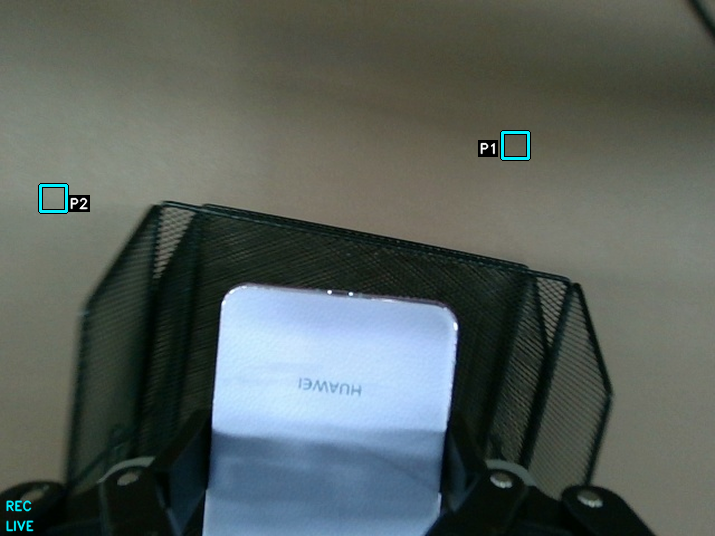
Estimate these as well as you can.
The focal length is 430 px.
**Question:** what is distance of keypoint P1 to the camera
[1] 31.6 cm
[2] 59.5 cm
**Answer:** 1

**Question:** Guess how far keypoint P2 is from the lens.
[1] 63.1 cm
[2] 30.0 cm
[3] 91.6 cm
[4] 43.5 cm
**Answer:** 2

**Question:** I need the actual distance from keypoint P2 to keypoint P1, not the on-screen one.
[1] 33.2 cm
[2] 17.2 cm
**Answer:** 1

